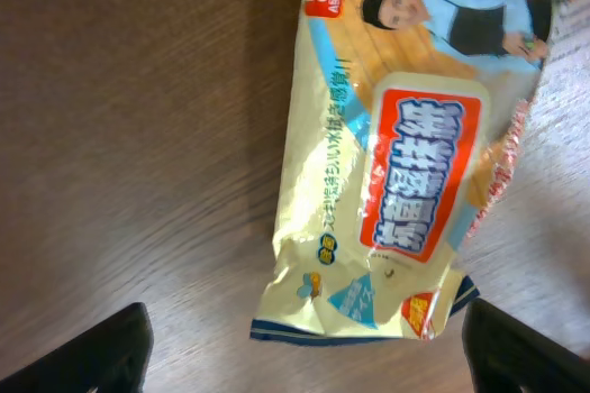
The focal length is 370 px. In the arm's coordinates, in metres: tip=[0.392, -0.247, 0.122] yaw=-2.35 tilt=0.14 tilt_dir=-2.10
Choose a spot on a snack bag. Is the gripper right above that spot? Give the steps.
Snack bag: pixel (419, 61)
Going straight down, the gripper lands at: (281, 172)
Gap right in the image: about 0.059 m
Gap up in the image: about 0.057 m
Image right, in the arm's axes = (cos(yaw), sin(yaw)) = (cos(-2.35), sin(-2.35)) = (-0.703, -0.711)
Image up, in the arm's axes = (-sin(yaw), cos(yaw)) = (0.711, -0.703)
Move = gap right * image right + gap up * image up = 0.059 * (-0.703, -0.711) + 0.057 * (0.711, -0.703) = (-0.001, -0.082) m
Goal = tip + move = (0.392, -0.247) + (-0.001, -0.082) = (0.391, -0.329) m
Distance to move = sqrt((-0.001)^2 + (-0.082)^2) = 0.082 m
Lined up (within 0.02 m)? 0.082 >= 0.02, so no
